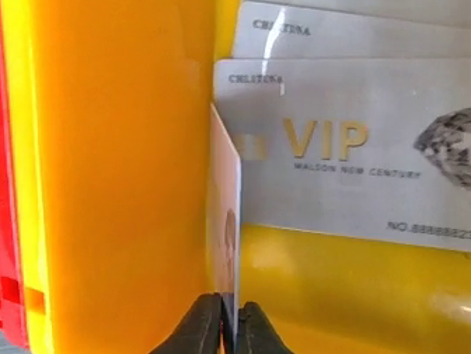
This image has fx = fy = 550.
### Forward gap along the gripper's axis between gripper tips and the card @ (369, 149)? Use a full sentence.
Projected onto the approach axis, the distance from the fingertips to the card @ (369, 149) comes to 1.7 in.

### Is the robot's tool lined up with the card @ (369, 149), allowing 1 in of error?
no

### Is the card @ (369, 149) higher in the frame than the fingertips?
Yes.

